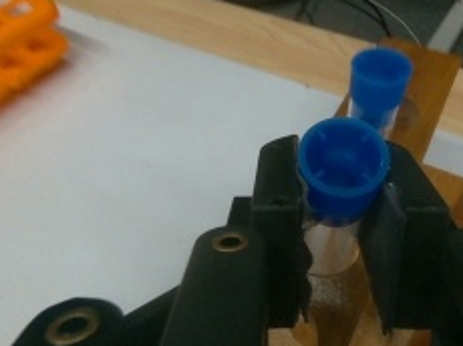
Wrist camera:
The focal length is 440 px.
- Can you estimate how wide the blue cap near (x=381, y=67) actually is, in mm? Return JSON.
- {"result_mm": 14}
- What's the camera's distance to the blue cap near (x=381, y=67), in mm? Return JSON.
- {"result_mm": 119}
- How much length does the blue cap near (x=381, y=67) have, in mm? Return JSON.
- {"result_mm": 21}
